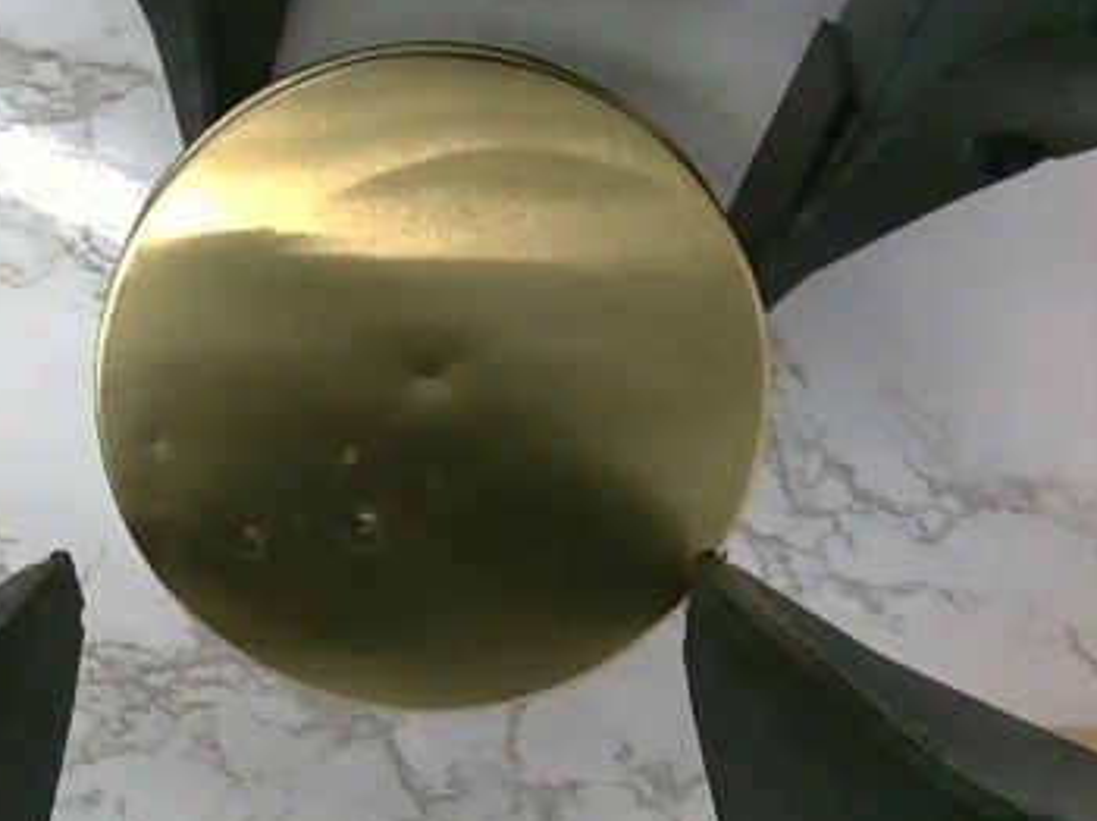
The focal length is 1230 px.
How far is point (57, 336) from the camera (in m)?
0.214
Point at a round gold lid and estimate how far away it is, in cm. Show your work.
Position in the image: (434, 377)
Opposite edges: (98, 377), (766, 377)
Apparent span = 766 - 98 = 668 px
Actual span ≈ 7.9 cm
Depth = focal length * actual span / apparent span = 1230 * 7.9 / 668 = 14.5 cm
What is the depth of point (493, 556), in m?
0.150
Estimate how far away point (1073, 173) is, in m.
0.208
